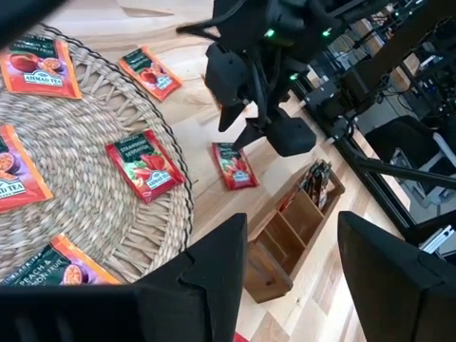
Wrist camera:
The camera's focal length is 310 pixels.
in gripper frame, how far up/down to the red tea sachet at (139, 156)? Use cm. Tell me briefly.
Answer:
You'd move 4.3 cm down.
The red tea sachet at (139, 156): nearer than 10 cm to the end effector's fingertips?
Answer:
no
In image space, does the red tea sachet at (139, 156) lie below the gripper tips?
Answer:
No.
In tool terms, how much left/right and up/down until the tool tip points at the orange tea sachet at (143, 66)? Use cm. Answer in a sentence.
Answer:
The planar move that aligns the end effector with the orange tea sachet at (143, 66) is 18.2 cm to the left and 5.0 cm up.
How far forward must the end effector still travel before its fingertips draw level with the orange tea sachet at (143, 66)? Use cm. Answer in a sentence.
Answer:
Along the tool axis, the orange tea sachet at (143, 66) sits beyond the tool tip by 35.2 cm.
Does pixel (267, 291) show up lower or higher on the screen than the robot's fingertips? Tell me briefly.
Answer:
Pixel (267, 291) is lower in the image.
